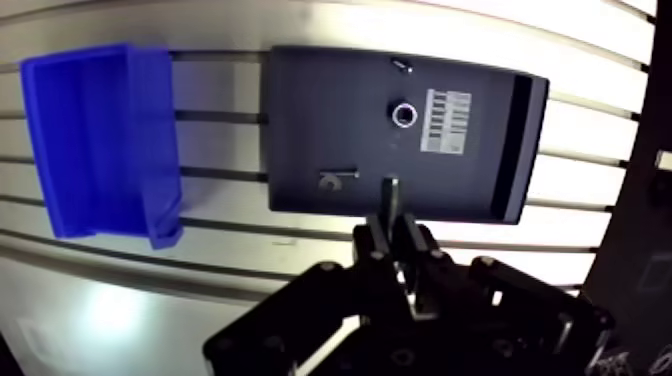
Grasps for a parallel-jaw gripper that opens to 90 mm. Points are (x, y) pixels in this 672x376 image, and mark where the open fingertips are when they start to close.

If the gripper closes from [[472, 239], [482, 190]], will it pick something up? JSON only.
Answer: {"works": true}

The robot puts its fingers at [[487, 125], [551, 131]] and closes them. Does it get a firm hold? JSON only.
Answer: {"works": true}

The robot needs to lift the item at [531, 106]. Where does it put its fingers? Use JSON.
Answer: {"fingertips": [[483, 151], [549, 146]]}

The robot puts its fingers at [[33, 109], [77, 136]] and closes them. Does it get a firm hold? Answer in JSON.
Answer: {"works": true}

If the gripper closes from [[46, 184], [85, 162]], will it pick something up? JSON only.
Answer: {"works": true}

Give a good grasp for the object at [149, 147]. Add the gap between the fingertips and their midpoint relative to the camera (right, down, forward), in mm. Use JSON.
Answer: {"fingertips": [[124, 134], [183, 84]], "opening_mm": 63, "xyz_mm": [-121, -58, 251]}

